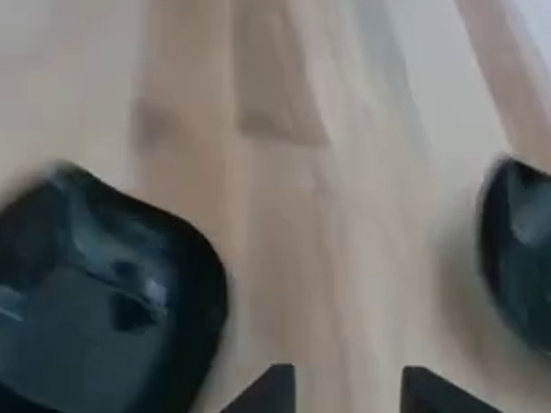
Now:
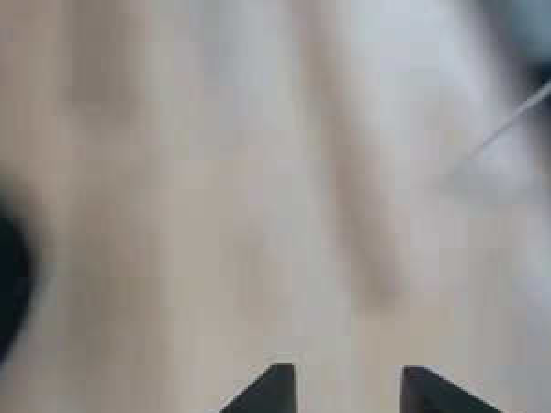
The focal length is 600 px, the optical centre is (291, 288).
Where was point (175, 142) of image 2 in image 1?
[353, 157]
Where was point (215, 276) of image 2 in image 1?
[411, 296]
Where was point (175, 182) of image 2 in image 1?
[358, 199]
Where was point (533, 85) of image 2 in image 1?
out of view
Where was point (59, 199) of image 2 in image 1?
[243, 229]
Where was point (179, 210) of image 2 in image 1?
[364, 227]
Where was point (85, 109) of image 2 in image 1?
[260, 135]
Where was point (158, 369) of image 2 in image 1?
[359, 403]
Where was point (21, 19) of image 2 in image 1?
[194, 58]
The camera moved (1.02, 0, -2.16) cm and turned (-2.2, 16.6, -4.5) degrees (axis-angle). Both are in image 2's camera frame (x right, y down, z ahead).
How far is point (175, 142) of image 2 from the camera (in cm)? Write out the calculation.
Same point in image 1: (353, 157)
Lens distortion: small
With the camera's turn undone = (353, 157) rotated by (2.2, -16.6, 4.5) degrees = (189, 130)
Disparity in x = 189 − 175 = 14 px
Pixels from centre = 189 − 291 = -102 px
Depth = (focal length × move right − pixels from centre × move ahead) ÷ disparity = (600 × 1.02 − (-102) × (-2.16)) ÷ 14 = (612 − 220.32) ÷ 14 = 391.68 ÷ 14 = 28.0 cm
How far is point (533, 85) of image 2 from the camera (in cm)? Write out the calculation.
Same point in image 1: out of view, so can't triangulate
Estimated depth ≈ 48.2 cm
